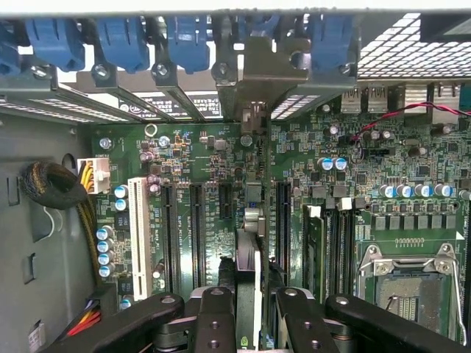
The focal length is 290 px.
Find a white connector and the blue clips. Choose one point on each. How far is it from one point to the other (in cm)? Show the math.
White connector: at (136, 229), depth ≈ 19.9 cm
Blue clips: at (192, 37), depth ≈ 8.3 cm
Gap across the image ≈ 9.3 cm
Depth gap = 19.9 - 8.3 = 11.6 cm
Total distance = √(gap across the image² + depth gap²) = √(9.3² + 11.6²) = 14.9 cm
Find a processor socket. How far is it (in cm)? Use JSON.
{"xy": [408, 276], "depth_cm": 21.5}
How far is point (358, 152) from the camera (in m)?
0.21
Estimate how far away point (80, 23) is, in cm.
8.8
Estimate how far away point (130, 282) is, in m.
0.21
